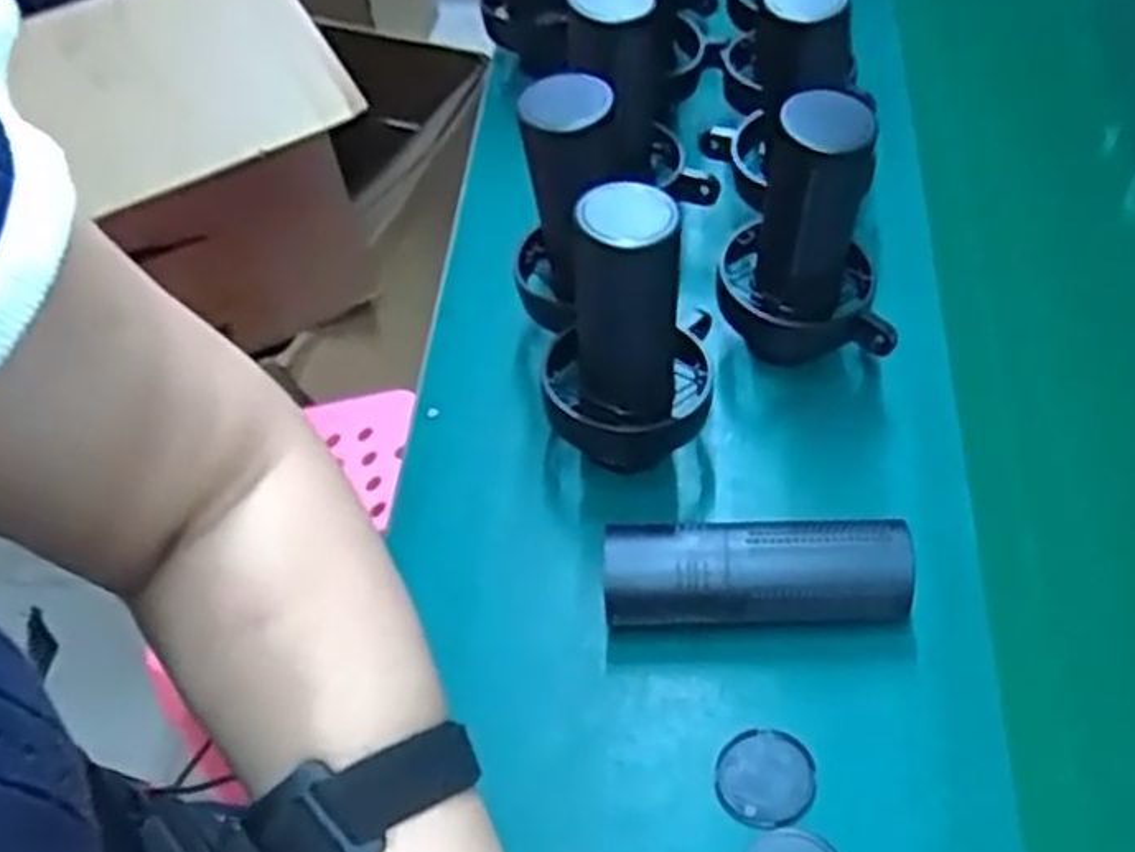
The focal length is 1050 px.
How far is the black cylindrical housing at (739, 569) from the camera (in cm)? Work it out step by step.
Opposite edges: (602, 577), (915, 573)
Actual size: about 17.1 cm
Apparent size = sqrt((915 - 602)^2 + (577 - 573)^2) = 313 px
Distance from the camera = focal length * actual size / apparent size = 1050 * 17.1 / 313 = 57.4 cm
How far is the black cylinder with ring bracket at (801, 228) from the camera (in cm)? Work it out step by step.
Opposite edges: (791, 96), (813, 360)
Actual size: about 16.0 cm
Apparent size = sqrt((813 - 791)^2 + (360 - 96)^2) = 265 px
Distance from the camera = focal length * actual size / apparent size = 1050 * 16.0 / 265 = 63.4 cm
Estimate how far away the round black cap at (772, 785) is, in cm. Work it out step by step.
Opposite edges: (714, 779), (817, 779)
Actual size: about 5.3 cm
Apparent size = 817 - 714 = 103 px
Distance from the camera = focal length * actual size / apparent size = 1050 * 5.3 / 103 = 54.0 cm
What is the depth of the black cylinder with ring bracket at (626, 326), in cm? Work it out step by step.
Opposite edges: (626, 181), (626, 473)
Actual size: about 16.5 cm
Apparent size = 473 - 181 = 292 px
Distance from the camera = focal length * actual size / apparent size = 1050 * 16.5 / 292 = 59.3 cm
